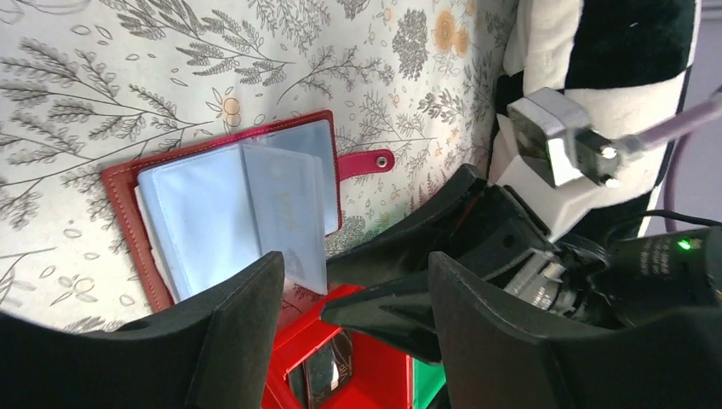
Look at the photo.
gripper tip distance to the pale card located at [285, 209]	0.090 m.
